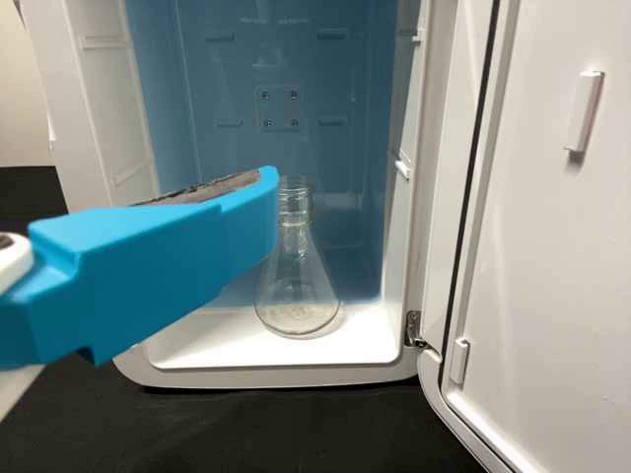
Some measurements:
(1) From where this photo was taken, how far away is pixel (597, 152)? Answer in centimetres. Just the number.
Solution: 19.8
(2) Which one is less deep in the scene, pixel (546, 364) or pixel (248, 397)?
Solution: pixel (546, 364)
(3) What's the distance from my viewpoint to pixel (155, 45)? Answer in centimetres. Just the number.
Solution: 38.8
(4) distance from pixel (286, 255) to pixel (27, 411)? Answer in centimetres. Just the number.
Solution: 25.4
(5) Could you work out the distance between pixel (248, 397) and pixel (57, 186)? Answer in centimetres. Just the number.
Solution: 72.9
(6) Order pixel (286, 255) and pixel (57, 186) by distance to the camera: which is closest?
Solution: pixel (286, 255)
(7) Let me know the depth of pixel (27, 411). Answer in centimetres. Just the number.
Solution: 36.6
